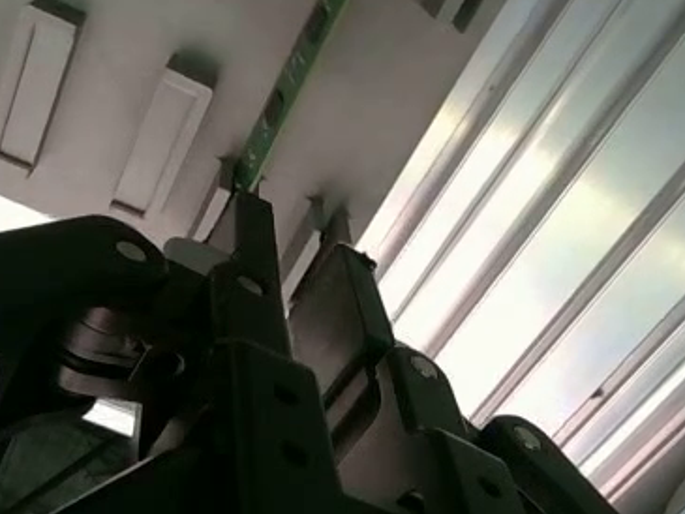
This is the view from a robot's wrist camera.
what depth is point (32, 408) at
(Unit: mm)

95

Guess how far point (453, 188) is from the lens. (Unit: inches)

11.3

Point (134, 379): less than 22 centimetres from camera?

Yes

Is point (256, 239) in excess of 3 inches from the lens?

Yes

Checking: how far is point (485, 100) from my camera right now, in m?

0.272

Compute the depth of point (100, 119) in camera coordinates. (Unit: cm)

25.2

